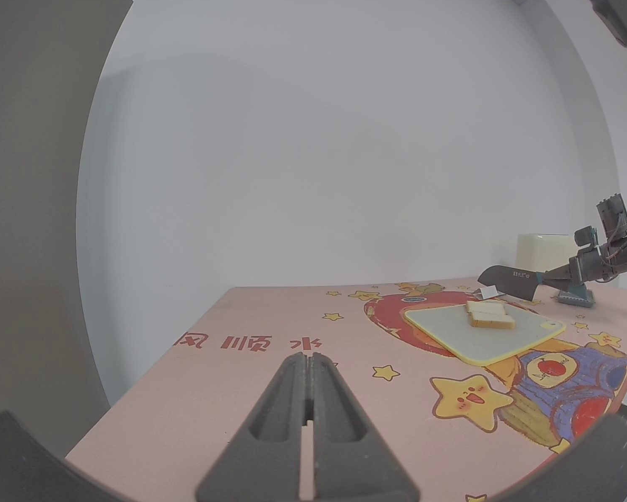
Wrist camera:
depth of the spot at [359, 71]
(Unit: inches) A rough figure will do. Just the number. 24
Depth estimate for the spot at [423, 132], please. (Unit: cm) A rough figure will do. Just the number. 64
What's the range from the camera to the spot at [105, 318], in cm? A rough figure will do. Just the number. 54
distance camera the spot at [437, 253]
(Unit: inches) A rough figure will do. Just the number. 27
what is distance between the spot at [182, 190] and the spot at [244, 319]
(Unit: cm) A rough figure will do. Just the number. 43
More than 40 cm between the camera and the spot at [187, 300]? Yes
